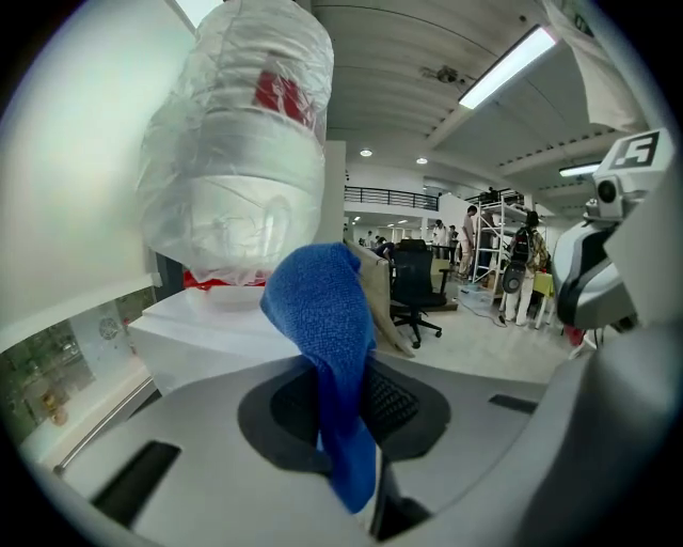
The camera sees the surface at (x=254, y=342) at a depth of 13 centimeters.
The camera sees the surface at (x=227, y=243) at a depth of 12 centimeters.
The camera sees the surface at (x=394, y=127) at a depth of 204 centimeters.
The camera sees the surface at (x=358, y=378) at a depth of 8 centimeters.
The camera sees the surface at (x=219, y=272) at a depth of 13 centimeters.
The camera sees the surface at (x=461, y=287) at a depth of 283 centimeters.
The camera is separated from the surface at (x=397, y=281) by 180 centimeters.
